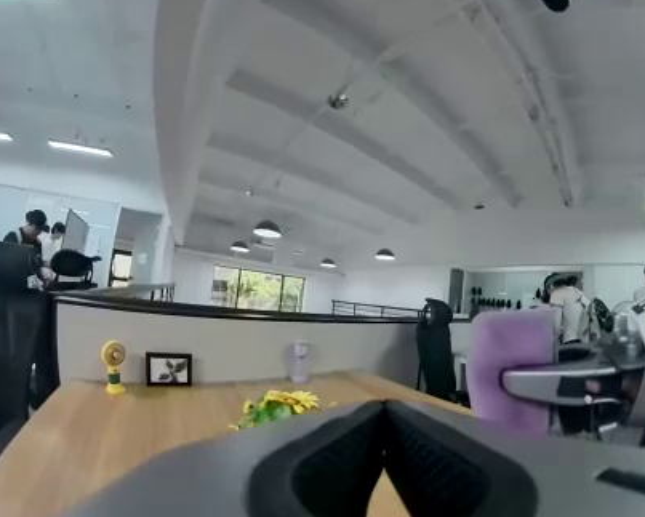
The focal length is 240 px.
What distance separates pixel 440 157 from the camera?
12.270 feet

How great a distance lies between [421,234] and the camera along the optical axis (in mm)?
5661

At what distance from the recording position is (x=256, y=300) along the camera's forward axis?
530.1cm

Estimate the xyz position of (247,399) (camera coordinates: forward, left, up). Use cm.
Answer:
(70.7, 25.8, -44.0)

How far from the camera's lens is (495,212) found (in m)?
4.614

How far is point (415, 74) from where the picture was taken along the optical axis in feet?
7.746

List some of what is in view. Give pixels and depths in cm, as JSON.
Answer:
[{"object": "plant", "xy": [276, 405], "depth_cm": 41.3}]

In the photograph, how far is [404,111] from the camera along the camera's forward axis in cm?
299.3

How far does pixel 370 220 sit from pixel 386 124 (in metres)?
3.044

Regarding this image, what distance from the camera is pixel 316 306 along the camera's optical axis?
538.8 cm

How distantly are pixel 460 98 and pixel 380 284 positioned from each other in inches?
159.53

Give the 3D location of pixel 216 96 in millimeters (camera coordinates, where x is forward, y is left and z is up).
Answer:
(3055, 1530, 2215)

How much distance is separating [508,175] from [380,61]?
10.372 ft

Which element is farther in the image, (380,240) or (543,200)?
(380,240)

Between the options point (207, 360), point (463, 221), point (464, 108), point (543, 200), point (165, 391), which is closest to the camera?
point (165, 391)

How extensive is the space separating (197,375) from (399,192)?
5.143 meters

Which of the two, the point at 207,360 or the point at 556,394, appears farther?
the point at 207,360

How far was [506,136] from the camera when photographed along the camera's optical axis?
2.716 meters
